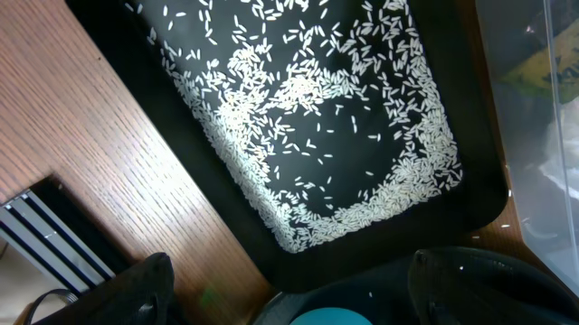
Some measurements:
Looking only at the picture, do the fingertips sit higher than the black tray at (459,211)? No.
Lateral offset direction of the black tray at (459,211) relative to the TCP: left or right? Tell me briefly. Right, as far as I can tell.
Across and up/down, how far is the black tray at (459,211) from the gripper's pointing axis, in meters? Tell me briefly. Shift 0.130 metres right and 0.062 metres down.
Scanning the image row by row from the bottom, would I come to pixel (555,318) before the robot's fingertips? Yes.
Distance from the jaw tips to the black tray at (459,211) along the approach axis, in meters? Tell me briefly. 0.117 metres in the pointing direction.
